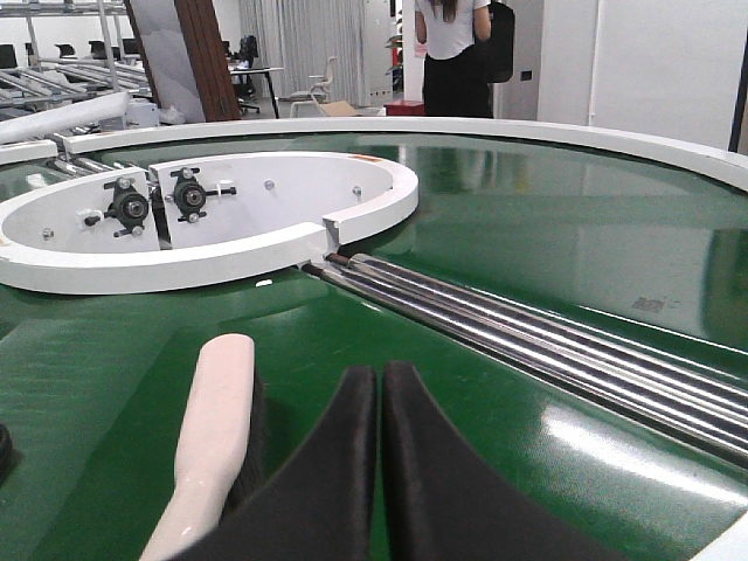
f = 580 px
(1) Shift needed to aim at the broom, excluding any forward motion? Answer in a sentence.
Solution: Correction is 8.0 cm to the left and 12.3 cm down.
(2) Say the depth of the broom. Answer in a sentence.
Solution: It's 30.4 cm away.
